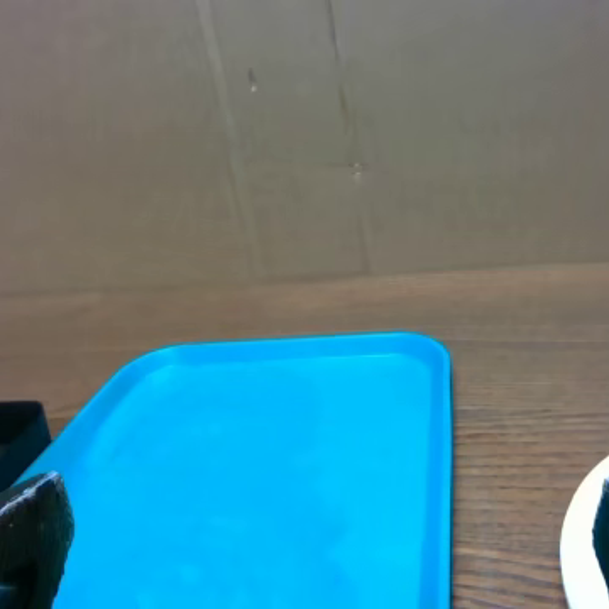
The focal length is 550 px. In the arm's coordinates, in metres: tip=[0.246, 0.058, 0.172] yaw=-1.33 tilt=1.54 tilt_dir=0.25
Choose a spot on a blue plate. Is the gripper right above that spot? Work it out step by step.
Blue plate: pixel (251, 459)
Spot straight below the gripper: below the image
Gap right in the image ~ -0.089 m
Gap up in the image ~ 0.225 m
Image right, in the arm's axes = (cos(yaw), sin(yaw)) = (cos(-1.33), sin(-1.33)) = (0.238, -0.971)
Image up, in the arm's axes = (-sin(yaw), cos(yaw)) = (0.971, 0.238)
Move = gap right * image right + gap up * image up = -0.089 * (0.238, -0.971) + 0.225 * (0.971, 0.238) = (0.197, 0.140) m
New position = tip + move = (0.246, 0.058) + (0.197, 0.140) = (0.443, 0.198) m
Distance to move = sqrt(0.197**2 + 0.140**2) = 0.242 m
Lined up (within 0.02 m)? 0.242 >= 0.02, so no
